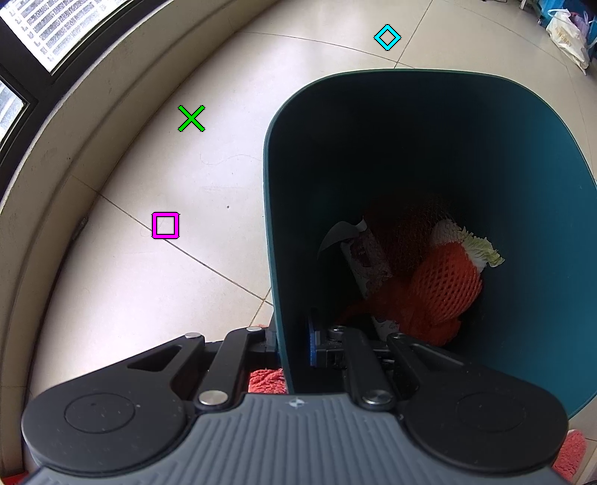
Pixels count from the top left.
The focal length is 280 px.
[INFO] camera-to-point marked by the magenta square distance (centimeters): 45.0
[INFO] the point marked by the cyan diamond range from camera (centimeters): 54.6
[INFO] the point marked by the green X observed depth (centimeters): 52.0
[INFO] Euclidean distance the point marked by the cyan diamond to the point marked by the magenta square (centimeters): 70.7
